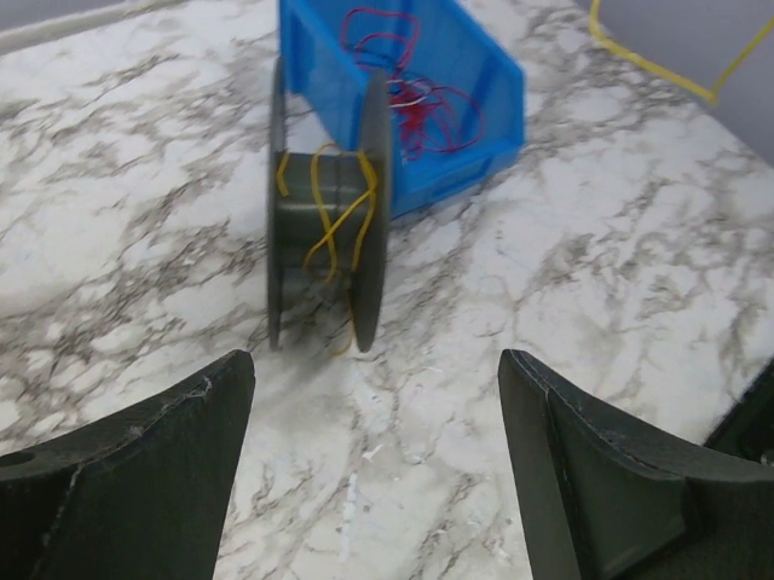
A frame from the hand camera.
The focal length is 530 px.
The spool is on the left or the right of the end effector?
That's left.
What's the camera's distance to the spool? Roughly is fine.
Around 32 cm.
